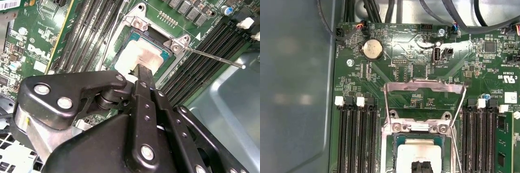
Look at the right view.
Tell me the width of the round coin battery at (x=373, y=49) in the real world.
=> 2.0 centimeters
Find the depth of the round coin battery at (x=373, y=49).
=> 19.0 centimeters
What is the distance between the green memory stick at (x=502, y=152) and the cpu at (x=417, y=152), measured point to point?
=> 7.9 centimeters
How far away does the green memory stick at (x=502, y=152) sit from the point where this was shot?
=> 17.3 centimeters
